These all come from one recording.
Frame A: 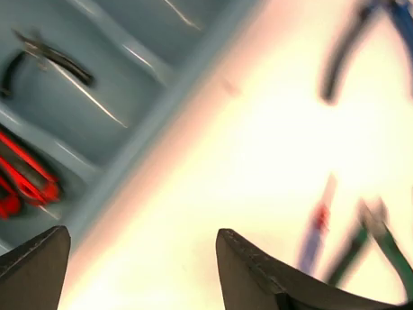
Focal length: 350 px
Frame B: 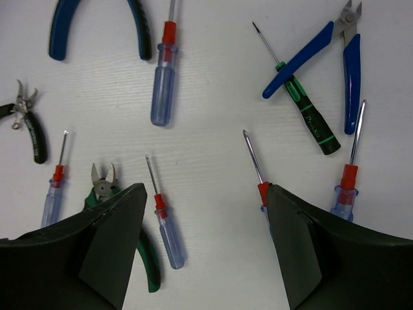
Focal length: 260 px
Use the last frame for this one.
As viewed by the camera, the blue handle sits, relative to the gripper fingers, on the right.
